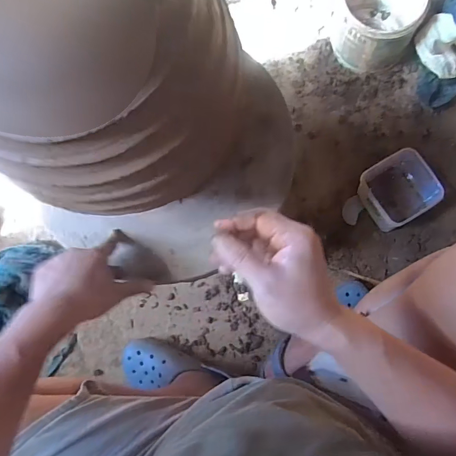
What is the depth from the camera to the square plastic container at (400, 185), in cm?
79.8
